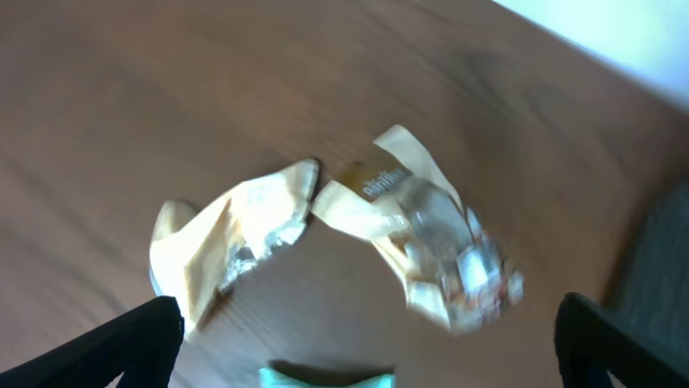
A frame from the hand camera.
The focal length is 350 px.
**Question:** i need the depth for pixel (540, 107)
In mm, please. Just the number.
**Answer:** 441

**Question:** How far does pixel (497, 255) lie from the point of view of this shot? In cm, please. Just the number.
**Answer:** 38.5

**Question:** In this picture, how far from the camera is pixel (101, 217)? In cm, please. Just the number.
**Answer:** 39.7

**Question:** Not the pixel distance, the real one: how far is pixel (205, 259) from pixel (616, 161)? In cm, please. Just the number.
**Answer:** 48.5

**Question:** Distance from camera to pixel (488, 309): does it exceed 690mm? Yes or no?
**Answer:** No.

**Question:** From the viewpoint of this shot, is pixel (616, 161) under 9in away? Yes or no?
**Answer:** No.

